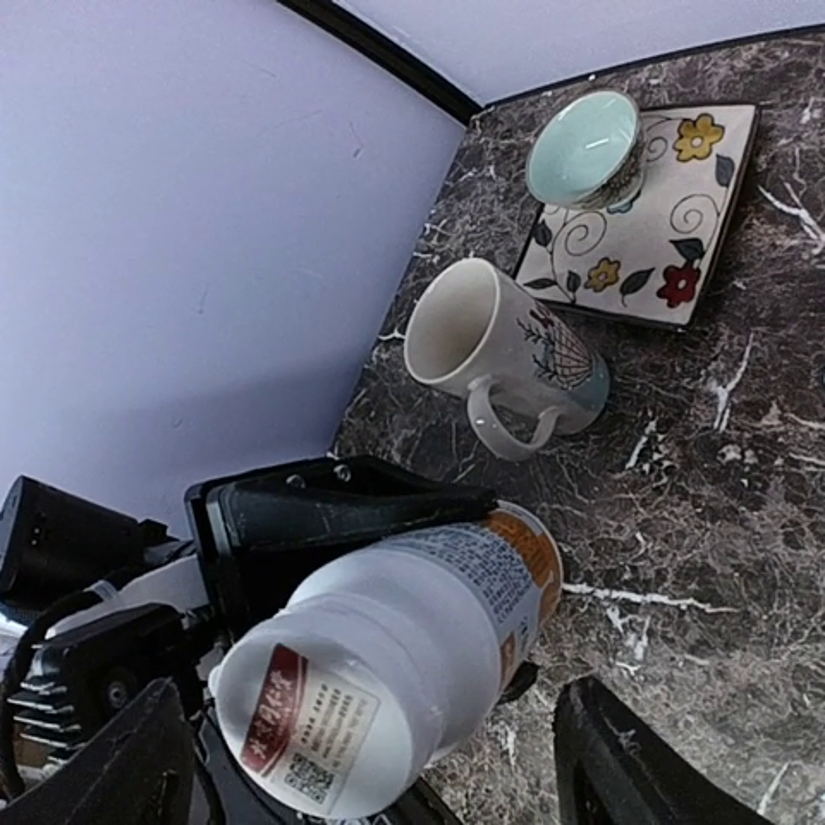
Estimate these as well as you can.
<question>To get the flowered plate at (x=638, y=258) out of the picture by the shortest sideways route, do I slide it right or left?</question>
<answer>right</answer>
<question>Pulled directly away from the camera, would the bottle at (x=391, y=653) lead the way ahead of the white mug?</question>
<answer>no</answer>
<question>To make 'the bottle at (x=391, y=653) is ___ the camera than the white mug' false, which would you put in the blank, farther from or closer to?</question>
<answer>farther from</answer>
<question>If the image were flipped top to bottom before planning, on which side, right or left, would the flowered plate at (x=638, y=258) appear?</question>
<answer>right</answer>
